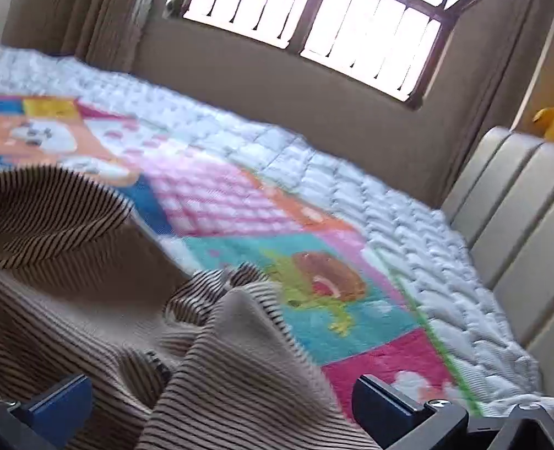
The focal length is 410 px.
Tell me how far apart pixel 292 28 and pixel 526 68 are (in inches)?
45.84

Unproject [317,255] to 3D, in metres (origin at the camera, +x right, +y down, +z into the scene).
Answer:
(0.047, 0.035, 0.478)

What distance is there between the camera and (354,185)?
0.939 metres

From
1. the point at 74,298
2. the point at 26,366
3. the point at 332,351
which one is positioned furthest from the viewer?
the point at 332,351

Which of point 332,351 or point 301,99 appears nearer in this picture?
point 332,351

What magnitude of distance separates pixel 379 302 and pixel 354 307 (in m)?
0.042

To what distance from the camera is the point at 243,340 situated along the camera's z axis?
209mm

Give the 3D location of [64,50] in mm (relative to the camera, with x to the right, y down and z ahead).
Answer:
(-1125, -1014, 1925)

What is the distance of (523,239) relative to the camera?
67.1 centimetres

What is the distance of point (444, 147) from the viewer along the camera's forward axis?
1.887m

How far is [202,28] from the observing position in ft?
6.318

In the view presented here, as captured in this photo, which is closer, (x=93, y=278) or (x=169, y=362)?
(x=169, y=362)

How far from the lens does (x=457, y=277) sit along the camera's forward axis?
0.657 meters

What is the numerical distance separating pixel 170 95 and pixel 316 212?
2.354 ft

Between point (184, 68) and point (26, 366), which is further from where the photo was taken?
point (184, 68)

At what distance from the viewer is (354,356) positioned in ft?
1.074

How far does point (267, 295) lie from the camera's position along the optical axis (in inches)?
10.07

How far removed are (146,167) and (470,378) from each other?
1.471 feet

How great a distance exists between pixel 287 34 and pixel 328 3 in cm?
27.6

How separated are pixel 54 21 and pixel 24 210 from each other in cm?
228.1

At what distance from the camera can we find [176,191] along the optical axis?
46.2 cm

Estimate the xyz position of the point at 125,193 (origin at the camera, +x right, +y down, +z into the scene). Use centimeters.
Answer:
(-15.5, -3.6, 40.6)

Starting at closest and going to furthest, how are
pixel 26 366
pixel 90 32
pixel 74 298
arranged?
pixel 26 366 → pixel 74 298 → pixel 90 32
